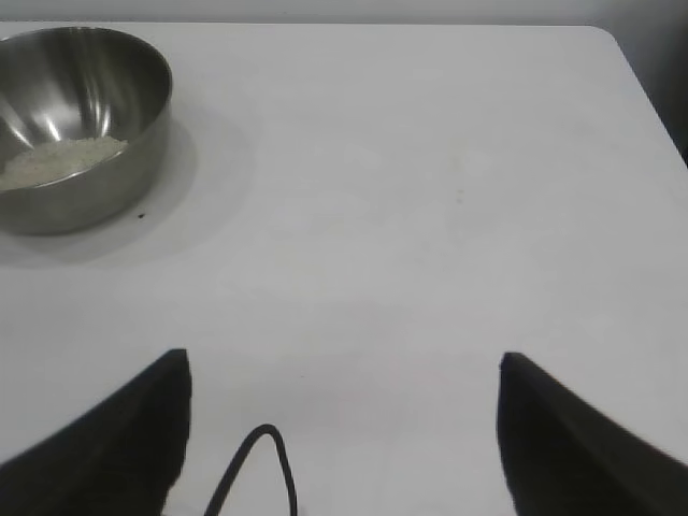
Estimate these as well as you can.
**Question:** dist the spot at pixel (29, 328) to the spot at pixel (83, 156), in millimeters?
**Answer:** 168 millimeters

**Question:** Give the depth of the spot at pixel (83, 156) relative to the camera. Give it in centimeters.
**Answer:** 47.5 centimeters

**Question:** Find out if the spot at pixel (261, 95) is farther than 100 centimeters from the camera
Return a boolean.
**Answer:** false

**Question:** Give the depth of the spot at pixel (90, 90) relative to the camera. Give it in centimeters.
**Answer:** 48.2 centimeters

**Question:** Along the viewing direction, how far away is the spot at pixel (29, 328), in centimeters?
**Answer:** 37.0 centimeters

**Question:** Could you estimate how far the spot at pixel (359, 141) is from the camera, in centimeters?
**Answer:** 50.3 centimeters

